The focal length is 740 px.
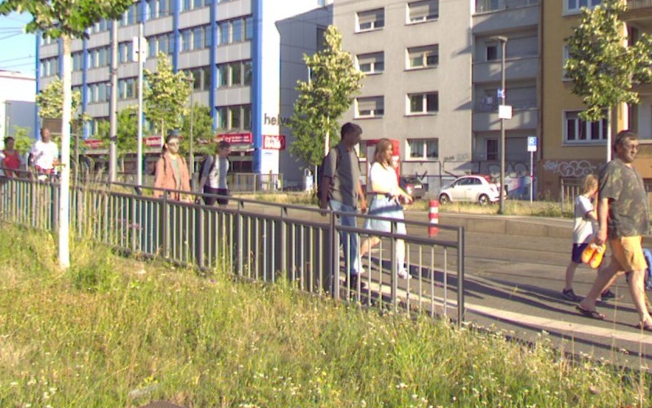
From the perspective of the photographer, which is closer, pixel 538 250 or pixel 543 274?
pixel 543 274

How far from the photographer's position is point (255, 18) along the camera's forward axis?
2131 inches

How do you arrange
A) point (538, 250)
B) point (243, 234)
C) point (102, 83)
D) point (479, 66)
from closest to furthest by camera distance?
1. point (243, 234)
2. point (538, 250)
3. point (479, 66)
4. point (102, 83)

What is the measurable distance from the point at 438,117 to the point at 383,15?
305 inches

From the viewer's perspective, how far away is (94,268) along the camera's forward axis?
8105 millimetres

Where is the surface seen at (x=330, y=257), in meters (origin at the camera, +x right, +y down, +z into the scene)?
(0.05, 0.48, 7.02)

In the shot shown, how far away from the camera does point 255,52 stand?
5423 cm

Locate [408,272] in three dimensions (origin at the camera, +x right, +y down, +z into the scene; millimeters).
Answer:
(991, 791, 8813)

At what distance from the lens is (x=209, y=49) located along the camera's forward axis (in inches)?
2282

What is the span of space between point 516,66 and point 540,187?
6.62 meters

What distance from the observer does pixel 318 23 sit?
5877 centimetres

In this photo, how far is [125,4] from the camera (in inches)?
319

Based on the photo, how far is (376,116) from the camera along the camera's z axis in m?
52.2

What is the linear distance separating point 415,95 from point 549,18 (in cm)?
951

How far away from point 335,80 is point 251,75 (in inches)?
1207

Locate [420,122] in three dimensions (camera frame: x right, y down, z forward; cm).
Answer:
(574, -479, 4437)

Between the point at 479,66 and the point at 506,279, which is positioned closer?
the point at 506,279

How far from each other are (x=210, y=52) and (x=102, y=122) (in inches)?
692

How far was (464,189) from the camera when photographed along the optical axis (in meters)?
36.6

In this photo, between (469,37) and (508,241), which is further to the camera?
(469,37)

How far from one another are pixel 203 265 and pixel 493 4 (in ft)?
128

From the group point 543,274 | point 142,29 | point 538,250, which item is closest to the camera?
point 142,29

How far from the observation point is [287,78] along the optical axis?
56.5 metres
